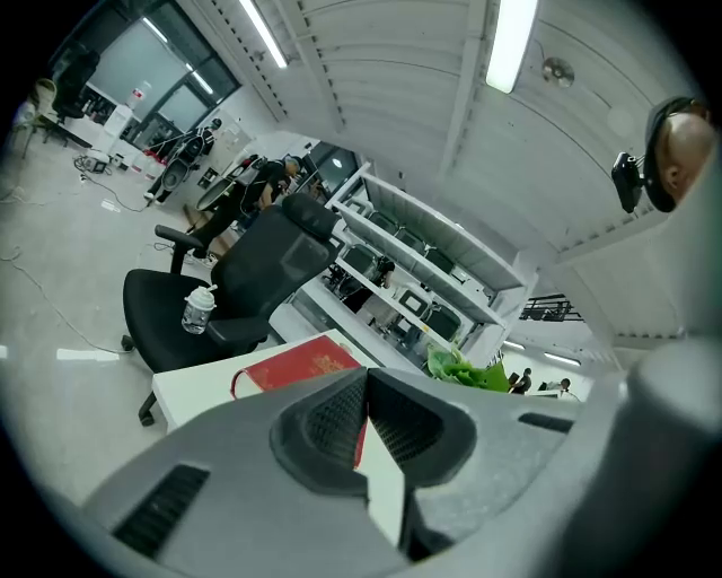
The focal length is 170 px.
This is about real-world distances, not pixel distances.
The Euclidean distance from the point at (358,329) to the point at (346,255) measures 2 ft.
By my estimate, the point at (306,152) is 12 ft from the camera.
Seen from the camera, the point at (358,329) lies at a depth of 5 ft.
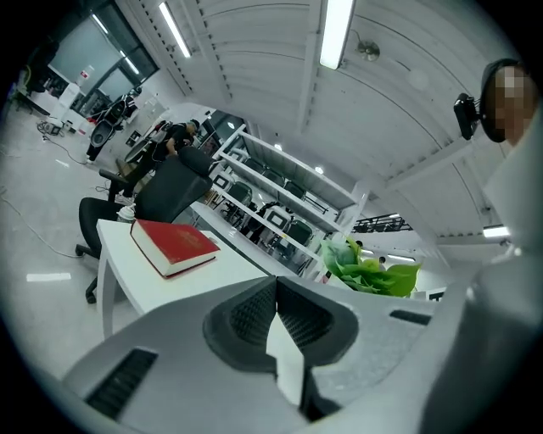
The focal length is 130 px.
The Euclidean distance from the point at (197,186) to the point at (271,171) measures 3 ft.
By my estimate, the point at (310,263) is 6 ft from the camera.
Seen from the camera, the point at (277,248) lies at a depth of 16 ft.
